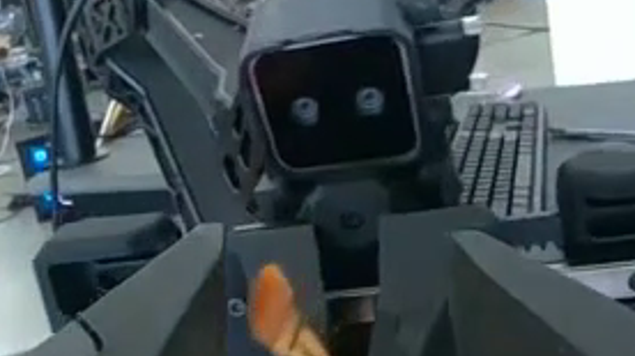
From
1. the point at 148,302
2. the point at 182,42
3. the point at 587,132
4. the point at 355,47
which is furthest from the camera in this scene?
the point at 587,132

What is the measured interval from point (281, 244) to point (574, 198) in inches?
2.95

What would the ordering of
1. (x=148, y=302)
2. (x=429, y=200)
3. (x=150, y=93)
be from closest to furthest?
(x=148, y=302), (x=429, y=200), (x=150, y=93)

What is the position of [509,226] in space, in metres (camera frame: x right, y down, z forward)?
(0.050, 0.012, 0.202)

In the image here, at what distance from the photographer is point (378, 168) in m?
0.21

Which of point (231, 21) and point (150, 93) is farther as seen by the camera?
point (150, 93)

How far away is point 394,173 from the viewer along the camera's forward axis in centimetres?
21.6

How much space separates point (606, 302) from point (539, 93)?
1.18 m

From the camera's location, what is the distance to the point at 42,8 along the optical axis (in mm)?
910

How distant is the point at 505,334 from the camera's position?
0.09 meters

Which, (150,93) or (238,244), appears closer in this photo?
(238,244)

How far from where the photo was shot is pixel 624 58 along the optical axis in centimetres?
384.4

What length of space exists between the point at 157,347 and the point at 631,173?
0.15m

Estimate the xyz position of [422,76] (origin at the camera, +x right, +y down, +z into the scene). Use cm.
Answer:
(2.8, -2.8, 20.3)

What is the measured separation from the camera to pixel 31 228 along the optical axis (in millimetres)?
3959

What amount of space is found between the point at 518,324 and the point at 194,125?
42.6 centimetres

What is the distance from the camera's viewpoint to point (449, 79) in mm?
209

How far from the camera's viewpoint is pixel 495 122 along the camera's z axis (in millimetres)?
1023

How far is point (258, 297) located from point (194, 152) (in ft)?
1.03

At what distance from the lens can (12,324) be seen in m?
2.92

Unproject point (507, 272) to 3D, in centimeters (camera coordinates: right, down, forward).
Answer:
(2.3, 1.1, 9.2)
